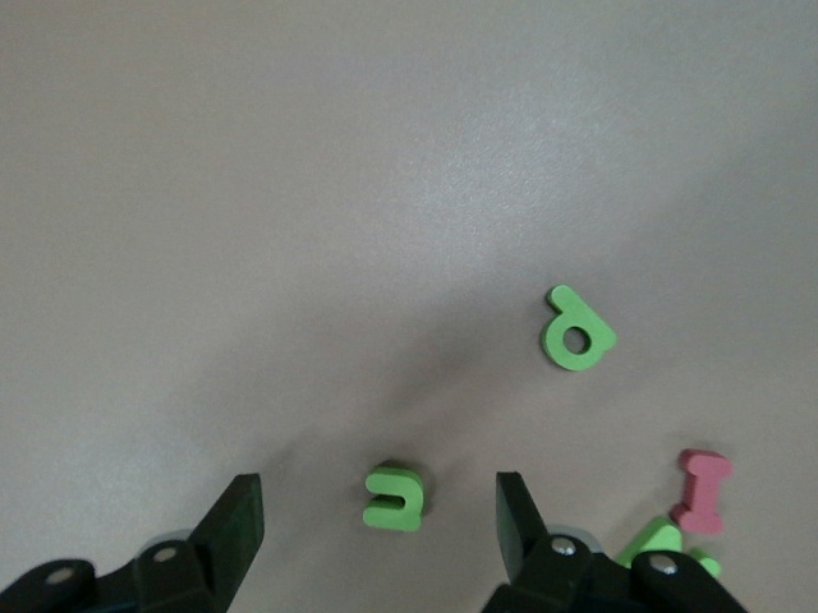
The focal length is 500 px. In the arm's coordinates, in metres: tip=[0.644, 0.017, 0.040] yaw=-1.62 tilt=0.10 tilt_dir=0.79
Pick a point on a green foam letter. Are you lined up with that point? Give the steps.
Green foam letter: at (393, 497)
Spot straight below the gripper: (393, 445)
Offset right in the picture: about -0.001 m
Offset up in the picture: about -0.023 m
Picture right, in the arm's axes = (cos(yaw), sin(yaw)) = (cos(-1.62), sin(-1.62)) = (-0.049, -0.999)
Picture up, in the arm's axes = (-sin(yaw), cos(yaw)) = (0.999, -0.049)
Move = offset right * picture right + offset up * picture up = -0.001 * (-0.049, -0.999) + (-0.023) * (0.999, -0.049) = (-0.023, 0.002) m
Target = tip + move = (0.644, 0.017) + (-0.023, 0.002) = (0.621, 0.019) m
Distance to move = sqrt((-0.023)^2 + 0.002^2) = 0.023 m
Lined up (within 0.02 m)? 0.023 >= 0.02, so no
